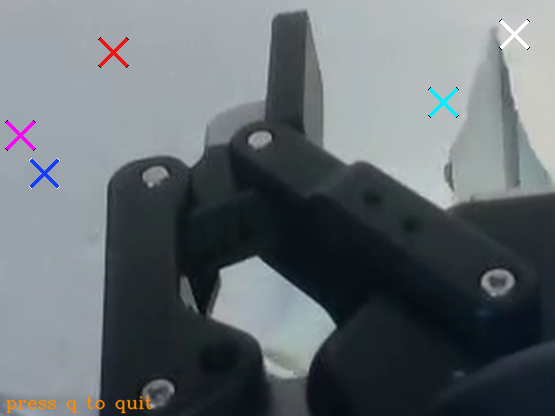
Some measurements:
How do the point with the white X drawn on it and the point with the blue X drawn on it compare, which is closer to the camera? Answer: The point with the white X drawn on it
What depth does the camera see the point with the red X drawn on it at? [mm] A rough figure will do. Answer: 652 mm
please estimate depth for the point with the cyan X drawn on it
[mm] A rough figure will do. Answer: 661 mm
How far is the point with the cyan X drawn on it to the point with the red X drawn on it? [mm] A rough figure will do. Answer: 180 mm
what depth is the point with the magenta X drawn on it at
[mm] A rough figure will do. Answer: 699 mm
